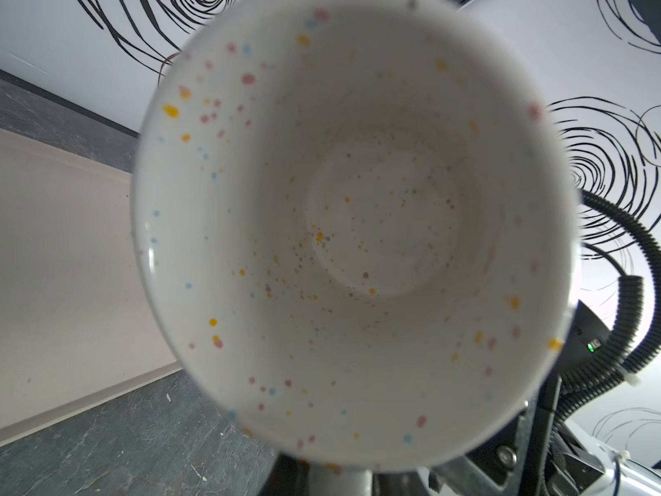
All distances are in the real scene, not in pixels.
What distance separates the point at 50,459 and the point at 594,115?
3.015 feet

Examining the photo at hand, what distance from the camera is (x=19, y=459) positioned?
0.202 metres

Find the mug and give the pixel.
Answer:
(353,223)

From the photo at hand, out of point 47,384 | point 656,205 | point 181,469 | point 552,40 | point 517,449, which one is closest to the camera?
point 517,449

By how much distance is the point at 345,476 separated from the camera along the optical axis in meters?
0.061

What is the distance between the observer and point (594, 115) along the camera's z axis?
1.805 feet

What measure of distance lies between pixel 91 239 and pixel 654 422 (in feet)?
3.277

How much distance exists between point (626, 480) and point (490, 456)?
25.4 cm

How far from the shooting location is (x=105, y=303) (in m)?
0.304

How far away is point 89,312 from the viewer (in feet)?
0.937

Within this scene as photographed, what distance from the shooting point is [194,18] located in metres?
0.423

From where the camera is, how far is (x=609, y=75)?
21.46 inches

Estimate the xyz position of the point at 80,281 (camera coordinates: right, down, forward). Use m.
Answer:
(-0.251, 0.032, 0.292)

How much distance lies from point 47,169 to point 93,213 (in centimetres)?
5.6

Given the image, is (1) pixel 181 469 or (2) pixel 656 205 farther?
(2) pixel 656 205

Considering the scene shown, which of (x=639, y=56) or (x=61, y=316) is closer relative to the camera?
(x=61, y=316)

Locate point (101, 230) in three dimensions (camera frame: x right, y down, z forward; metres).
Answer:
(-0.268, -0.019, 0.340)

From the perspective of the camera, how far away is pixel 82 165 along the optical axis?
360mm
